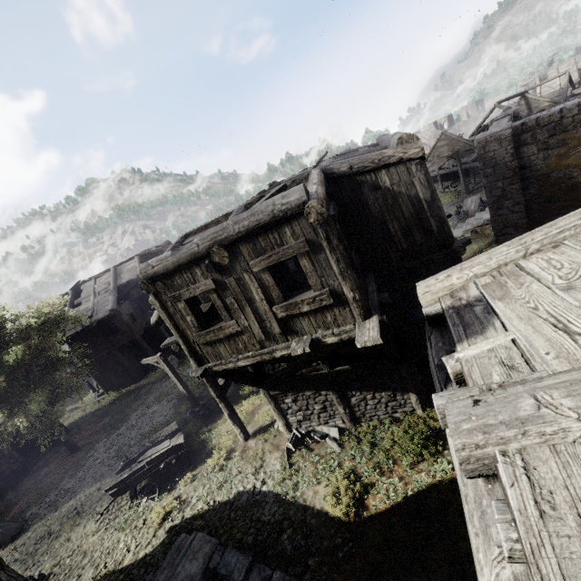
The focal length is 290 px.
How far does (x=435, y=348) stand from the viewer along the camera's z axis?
3174 millimetres

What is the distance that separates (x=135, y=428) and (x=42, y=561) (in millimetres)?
7052

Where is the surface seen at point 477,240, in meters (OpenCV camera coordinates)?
(13.85, -3.74, 21.56)

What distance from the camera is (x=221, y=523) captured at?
360 inches

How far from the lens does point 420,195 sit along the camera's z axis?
706 cm

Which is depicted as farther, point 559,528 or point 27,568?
point 27,568

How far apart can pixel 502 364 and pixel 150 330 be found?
32.7 metres

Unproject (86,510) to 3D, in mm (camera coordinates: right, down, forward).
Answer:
(-9203, 9940, 13117)

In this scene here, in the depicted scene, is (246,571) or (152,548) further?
(152,548)

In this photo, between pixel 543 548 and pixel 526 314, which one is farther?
pixel 526 314

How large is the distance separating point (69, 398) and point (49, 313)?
70.9ft

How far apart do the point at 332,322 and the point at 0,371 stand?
60.7 ft

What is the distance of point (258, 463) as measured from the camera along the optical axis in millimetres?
10680

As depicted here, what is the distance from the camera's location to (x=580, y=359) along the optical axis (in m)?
1.74

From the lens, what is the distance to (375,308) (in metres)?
6.31

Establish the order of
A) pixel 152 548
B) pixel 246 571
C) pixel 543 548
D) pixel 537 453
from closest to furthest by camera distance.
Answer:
pixel 543 548 < pixel 537 453 < pixel 246 571 < pixel 152 548

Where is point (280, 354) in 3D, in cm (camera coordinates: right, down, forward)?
(-23, 152, 692)

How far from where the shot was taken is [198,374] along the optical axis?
746cm

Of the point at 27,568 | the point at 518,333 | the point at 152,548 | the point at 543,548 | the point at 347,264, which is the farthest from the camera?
the point at 27,568

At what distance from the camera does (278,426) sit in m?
12.1

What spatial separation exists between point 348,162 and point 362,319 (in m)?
3.91

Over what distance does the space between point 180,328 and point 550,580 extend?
24.2 feet

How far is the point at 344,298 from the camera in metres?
6.07
